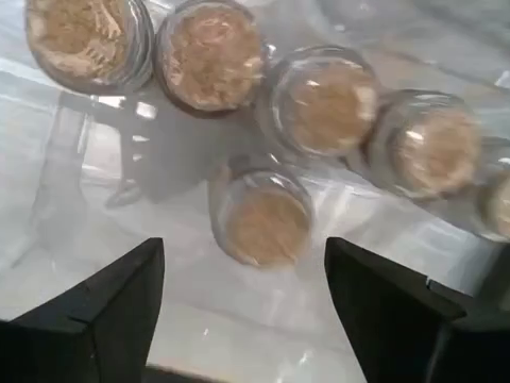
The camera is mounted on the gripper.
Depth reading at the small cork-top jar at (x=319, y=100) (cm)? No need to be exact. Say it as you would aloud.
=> Eleven centimetres.
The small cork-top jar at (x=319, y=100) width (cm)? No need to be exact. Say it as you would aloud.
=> Four centimetres.
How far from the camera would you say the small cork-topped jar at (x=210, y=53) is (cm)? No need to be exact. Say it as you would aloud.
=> Eleven centimetres.
